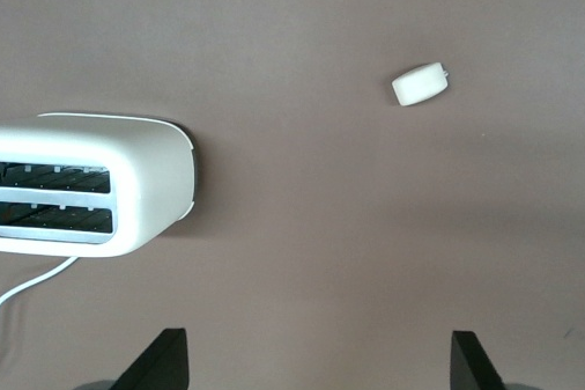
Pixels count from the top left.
| approx. length of the small bun at <420, 86> | 67 millimeters |
| breadth of the small bun at <420, 86> | 38 millimeters |
| Euclidean the cream two-slot toaster at <83, 186>–the small bun at <420, 86> | 389 millimeters |
| the small bun at <420, 86> depth | 534 millimeters |
